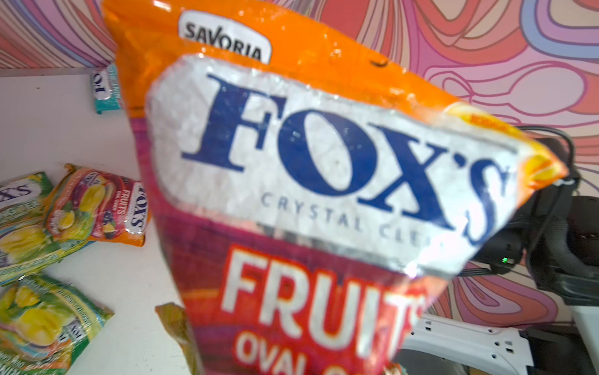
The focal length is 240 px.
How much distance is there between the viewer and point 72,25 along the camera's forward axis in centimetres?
45.7

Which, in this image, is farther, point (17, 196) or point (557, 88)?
point (557, 88)

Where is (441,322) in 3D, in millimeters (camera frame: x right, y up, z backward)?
(240, -213, -425)

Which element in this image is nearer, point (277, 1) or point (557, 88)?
point (557, 88)

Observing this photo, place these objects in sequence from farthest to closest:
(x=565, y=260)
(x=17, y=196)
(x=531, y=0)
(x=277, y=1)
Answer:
(x=277, y=1) > (x=531, y=0) > (x=17, y=196) > (x=565, y=260)

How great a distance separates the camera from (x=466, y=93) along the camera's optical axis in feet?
1.737

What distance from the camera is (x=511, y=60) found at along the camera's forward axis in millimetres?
467

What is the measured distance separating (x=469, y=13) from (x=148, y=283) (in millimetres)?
785

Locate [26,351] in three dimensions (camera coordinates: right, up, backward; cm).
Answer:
(-35.2, -19.6, -29.7)

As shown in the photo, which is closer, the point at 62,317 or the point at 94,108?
the point at 62,317

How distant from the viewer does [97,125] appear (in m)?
0.477

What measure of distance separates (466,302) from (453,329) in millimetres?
346

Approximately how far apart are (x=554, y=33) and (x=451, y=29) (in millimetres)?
161

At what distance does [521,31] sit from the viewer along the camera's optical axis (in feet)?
1.459

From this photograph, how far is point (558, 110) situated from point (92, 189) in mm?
843

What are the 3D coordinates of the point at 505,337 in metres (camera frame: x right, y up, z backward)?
(0.312, -0.212, -0.385)

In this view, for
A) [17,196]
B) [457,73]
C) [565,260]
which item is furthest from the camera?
[457,73]

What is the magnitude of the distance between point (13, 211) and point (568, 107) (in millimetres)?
929

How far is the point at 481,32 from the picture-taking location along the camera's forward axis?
482 millimetres

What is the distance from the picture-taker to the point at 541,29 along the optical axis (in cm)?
42.9

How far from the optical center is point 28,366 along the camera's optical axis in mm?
294

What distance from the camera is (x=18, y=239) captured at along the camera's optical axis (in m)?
0.328

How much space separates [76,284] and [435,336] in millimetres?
589
